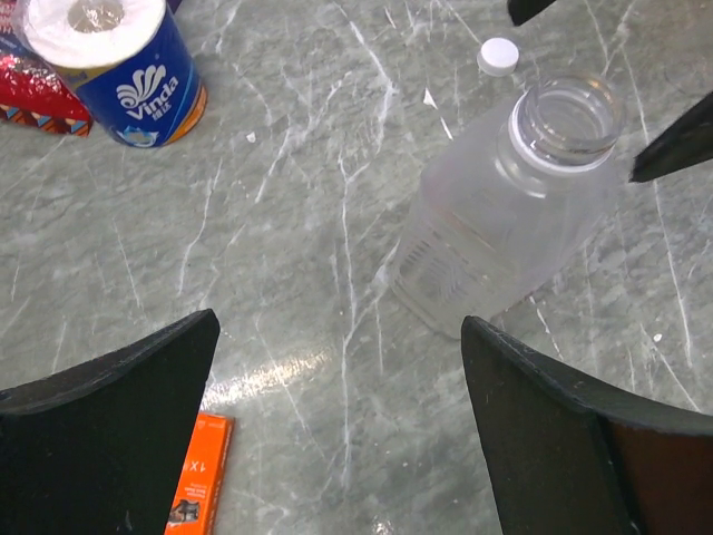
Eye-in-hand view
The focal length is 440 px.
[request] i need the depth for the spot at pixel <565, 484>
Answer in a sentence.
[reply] Along the camera's viewing axis, the spot at pixel <565, 484> is 8.2 centimeters out.
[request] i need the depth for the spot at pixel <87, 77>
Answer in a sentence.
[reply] Along the camera's viewing axis, the spot at pixel <87, 77> is 32.0 centimeters out.
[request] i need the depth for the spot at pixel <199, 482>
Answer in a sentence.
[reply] Along the camera's viewing axis, the spot at pixel <199, 482> is 29.8 centimeters out.
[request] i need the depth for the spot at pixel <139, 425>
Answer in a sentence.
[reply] Along the camera's viewing axis, the spot at pixel <139, 425> is 9.8 centimeters out.
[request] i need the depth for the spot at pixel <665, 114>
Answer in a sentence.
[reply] Along the camera's viewing axis, the spot at pixel <665, 114> is 42.9 centimeters out.
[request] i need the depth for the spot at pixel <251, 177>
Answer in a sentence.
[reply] Along the camera's viewing axis, the spot at pixel <251, 177> is 39.9 centimeters out.
